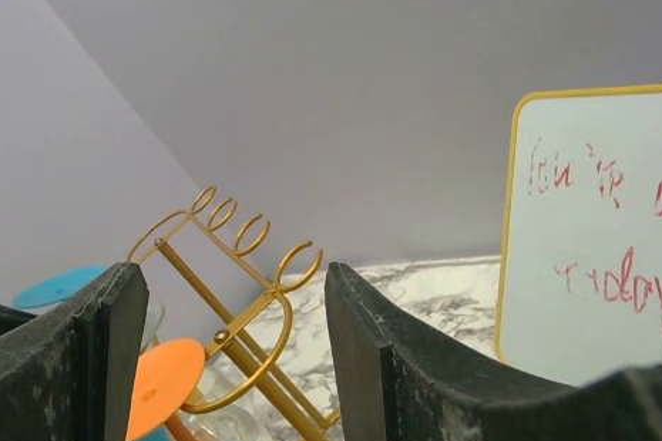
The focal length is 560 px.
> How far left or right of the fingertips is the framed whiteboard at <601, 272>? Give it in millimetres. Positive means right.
298
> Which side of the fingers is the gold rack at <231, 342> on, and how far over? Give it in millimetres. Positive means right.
-6
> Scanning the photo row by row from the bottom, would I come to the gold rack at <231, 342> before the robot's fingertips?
yes
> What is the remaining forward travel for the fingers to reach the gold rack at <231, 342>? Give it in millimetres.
58
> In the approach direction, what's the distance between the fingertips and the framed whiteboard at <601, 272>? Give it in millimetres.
173
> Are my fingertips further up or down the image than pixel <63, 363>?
up
